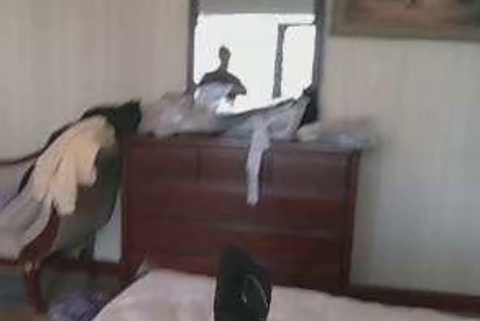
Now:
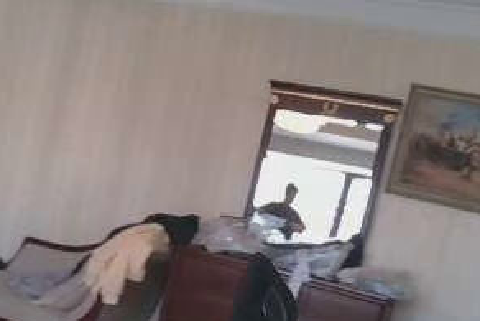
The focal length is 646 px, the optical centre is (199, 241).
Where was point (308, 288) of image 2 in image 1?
[269, 155]
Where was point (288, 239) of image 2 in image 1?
[237, 106]
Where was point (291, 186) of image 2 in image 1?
[224, 49]
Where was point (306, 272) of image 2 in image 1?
[265, 138]
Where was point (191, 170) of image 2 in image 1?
[120, 51]
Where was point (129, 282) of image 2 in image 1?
[81, 187]
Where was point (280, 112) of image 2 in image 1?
out of view
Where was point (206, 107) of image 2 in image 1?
out of view
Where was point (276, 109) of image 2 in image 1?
out of view
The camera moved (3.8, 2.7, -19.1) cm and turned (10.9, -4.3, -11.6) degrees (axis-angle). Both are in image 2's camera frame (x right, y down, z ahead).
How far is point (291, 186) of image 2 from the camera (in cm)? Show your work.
Same point in image 1: (224, 49)
Lens distortion: small
Without the rotation = (224, 49) rotated by (-10.9, 4.3, 11.6) degrees = (296, 189)
Parallax in x = 296 - 291 = 5 px, too small to triangulate
Estimated depth ≈ 370.8 cm
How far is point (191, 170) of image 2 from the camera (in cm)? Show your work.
Same point in image 1: (120, 51)
Lens distortion: small
Without the rotation = (120, 51) rotated by (-10.9, 4.3, 11.6) degrees = (197, 172)
Parallax in x = 197 - 191 = 6 px, too small to triangulate
Estimated depth ≈ 397.7 cm
